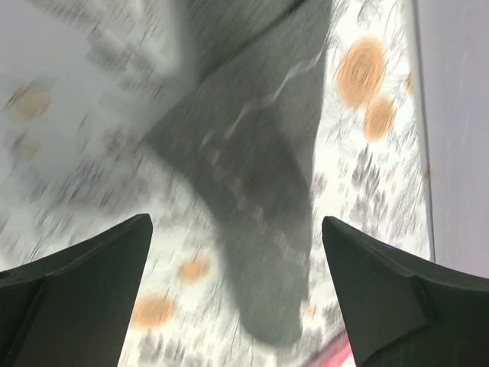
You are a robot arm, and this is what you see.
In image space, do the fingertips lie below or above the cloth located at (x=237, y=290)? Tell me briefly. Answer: In the picture, the fingertips are above the cloth located at (x=237, y=290).
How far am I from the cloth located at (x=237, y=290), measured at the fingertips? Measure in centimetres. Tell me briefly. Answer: 9.3 centimeters, roughly.
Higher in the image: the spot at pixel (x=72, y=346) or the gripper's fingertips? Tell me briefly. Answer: The gripper's fingertips are higher in the image.
